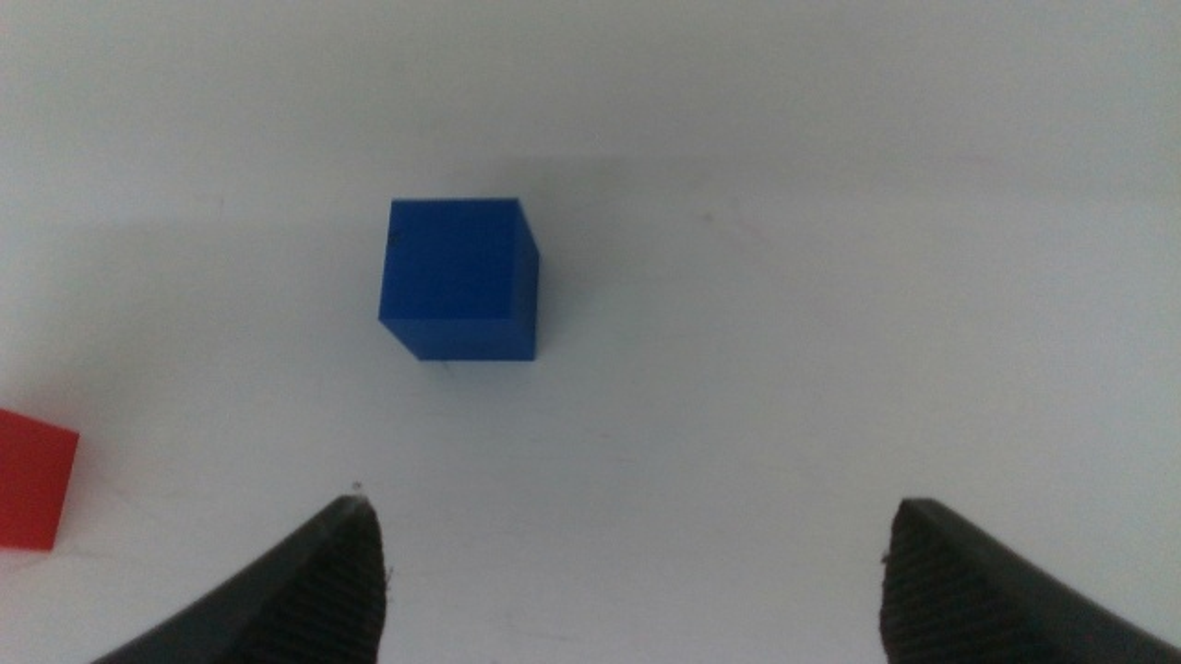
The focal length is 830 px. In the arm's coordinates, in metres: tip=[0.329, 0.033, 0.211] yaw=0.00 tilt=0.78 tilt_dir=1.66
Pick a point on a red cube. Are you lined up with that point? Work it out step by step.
Red cube: pixel (34, 480)
Going straight down, the gripper lands at: (658, 654)
Offset right in the picture ≈ -0.241 m
Offset up in the picture ≈ 0.063 m
Picture right, in the arm's axes = (cos(yaw), sin(yaw)) = (cos(0.00), sin(0.00)) = (1.000, 0.000)
Picture up, in the arm's axes = (-sin(yaw), cos(yaw)) = (0.000, 1.000)
Move = offset right · picture right + offset up · picture up = -0.241 · (1.000, 0.000) + 0.063 · (0.000, 1.000) = (-0.241, 0.063) m
Goal = tip + move = (0.329, 0.033) + (-0.241, 0.063) = (0.088, 0.096) m
Length of the move = √((-0.241)² + 0.063²) = 0.249 m
Lined up (within 0.02 m)? 0.249 ≥ 0.02, so no
